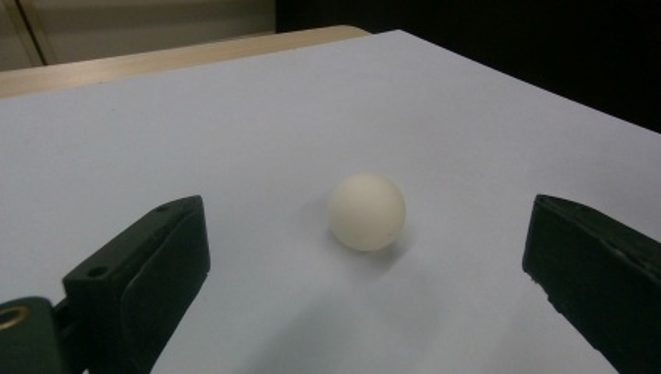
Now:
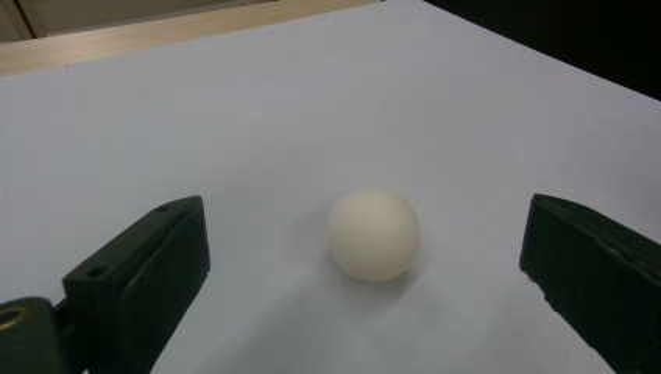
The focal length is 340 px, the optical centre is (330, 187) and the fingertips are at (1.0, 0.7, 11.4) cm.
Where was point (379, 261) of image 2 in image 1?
[372, 229]
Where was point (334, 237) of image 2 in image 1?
[333, 216]
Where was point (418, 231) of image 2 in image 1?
[404, 208]
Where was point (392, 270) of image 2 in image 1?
[383, 240]
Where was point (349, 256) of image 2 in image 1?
[347, 227]
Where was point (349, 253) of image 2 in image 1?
[347, 224]
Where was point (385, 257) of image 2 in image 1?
[377, 226]
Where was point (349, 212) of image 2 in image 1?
[347, 191]
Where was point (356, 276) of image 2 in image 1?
[352, 247]
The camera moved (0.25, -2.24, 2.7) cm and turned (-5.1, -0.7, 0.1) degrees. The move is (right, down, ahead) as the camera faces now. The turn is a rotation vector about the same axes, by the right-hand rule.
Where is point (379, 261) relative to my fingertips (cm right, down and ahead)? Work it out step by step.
Same point in image 1: (372, 229)
Lens distortion: small
With the camera's turn undone = (372, 229) rotated by (5.1, 0.7, -0.1) degrees = (376, 198)
Disparity in y = 198 - 261 = -63 px
Pixels from centre = 198 - 187 = 11 px
Depth = (focal length * move down - pixels from centre * move ahead) / disparity = (340 * (-2.24) - 11 * 2.7) / (-63) = (-761.6 - 29.7) / (-63) = -791.3 / (-63) = 12.6 cm
Right of the camera = (x - centre x) * depth / focal length = (379 - 330) * 12.6 / 340 = 1.8 cm
Down from the camera = (y - centre y) * depth / focal length = (261 - 187) * 12.6 / 340 = 2.7 cm
Offset = (right, down, depth) - fingertips = (1.8, 2.7, 12.6) - (1.0, 0.7, 11.4) = (0.8, 2.0, 1.2) cm
If I closed now, would that point be between the fingertips? no
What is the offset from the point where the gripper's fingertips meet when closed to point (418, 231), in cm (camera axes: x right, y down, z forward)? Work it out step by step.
Same point in image 1: (404, 208)
Lens distortion: small
With the camera's turn undone = (404, 208) rotated by (5.1, 0.7, -0.1) degrees = (408, 178)
Disparity in y = 178 - 231 = -53 px
Pixels from centre = 178 - 187 = -9 px
Depth = (focal length * move down - pixels from centre * move ahead) / disparity = (340 * (-2.24) - (-9) * 2.7) / (-53) = (-761.6 - (-24.3)) / (-53) = -737.3 / (-53) = 13.9 cm
Right of the camera = (x - centre x) * depth / focal length = (418 - 330) * 13.9 / 340 = 3.6 cm
Down from the camera = (y - centre y) * depth / focal length = (231 - 187) * 13.9 / 340 = 1.8 cm
Offset = (right, down, depth) - fingertips = (3.6, 1.8, 13.9) - (1.0, 0.7, 11.4) = (2.6, 1.1, 2.5) cm
If I closed now, would that point be between the fingertips? no
